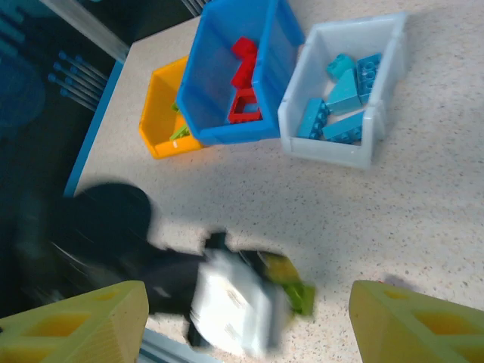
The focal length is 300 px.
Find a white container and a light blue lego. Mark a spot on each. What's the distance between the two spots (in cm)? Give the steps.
White container: pixel (358, 38), depth ≈ 38.8 cm
Light blue lego: pixel (367, 66), depth ≈ 40.2 cm
Difference in the image plane ≈ 3.6 cm
Depth difference = 40.2 - 38.8 = 1.4 cm
Total distance = sqrt(difference in the image plane^2 + depth difference^2) = sqrt(3.6^2 + 1.4^2) = 3.9 cm
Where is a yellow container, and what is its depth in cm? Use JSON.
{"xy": [160, 121], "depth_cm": 59.1}
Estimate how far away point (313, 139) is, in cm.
40.2
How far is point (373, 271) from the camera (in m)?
0.332
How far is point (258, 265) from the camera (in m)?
0.256
